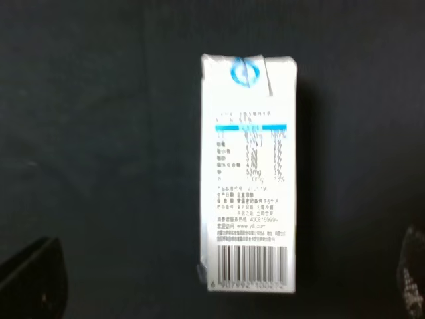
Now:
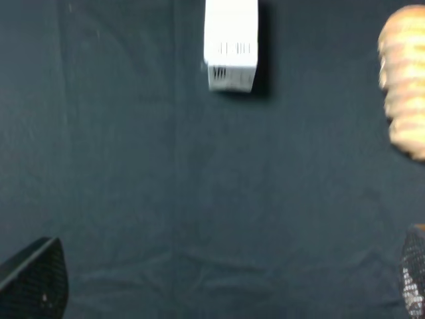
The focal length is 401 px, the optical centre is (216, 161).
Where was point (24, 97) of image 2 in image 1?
out of view
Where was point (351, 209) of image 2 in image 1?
out of view
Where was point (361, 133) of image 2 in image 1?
out of view
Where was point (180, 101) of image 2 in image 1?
[173, 271]
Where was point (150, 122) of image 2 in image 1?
[132, 305]
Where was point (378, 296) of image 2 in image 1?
out of view
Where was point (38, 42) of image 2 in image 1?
out of view
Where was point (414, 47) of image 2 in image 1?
out of view
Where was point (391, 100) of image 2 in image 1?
out of view
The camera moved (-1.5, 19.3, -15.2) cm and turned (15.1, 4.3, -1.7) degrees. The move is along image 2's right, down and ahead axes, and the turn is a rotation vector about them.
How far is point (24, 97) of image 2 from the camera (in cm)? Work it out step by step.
Match in image 1: out of view, so can't triangulate
Depth: about 37.5 cm
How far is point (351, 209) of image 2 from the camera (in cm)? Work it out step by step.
Match in image 1: out of view, so can't triangulate
Depth: about 37.3 cm
